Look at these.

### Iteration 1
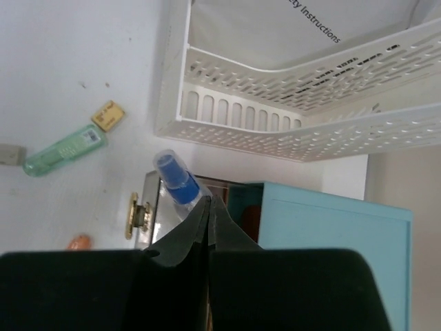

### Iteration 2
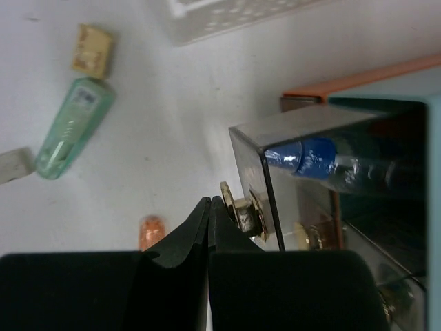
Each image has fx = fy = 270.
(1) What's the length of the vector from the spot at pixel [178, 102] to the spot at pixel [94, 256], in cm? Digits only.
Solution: 19.8
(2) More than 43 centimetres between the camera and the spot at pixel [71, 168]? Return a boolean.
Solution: false
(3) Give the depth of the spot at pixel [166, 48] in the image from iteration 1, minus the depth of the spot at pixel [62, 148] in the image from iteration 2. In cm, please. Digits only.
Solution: 15.5
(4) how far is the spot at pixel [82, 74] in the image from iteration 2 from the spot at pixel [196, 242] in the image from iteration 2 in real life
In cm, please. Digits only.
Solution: 18.0
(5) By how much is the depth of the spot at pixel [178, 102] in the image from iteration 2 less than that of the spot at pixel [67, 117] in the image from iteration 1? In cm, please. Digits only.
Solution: 8.9
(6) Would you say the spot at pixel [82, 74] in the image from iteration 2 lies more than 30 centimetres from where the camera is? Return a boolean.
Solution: false
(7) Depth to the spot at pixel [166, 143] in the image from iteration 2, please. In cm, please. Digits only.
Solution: 22.8
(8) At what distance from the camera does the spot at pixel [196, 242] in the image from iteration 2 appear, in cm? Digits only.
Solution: 8.5
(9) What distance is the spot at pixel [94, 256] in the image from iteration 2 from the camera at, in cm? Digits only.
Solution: 3.4
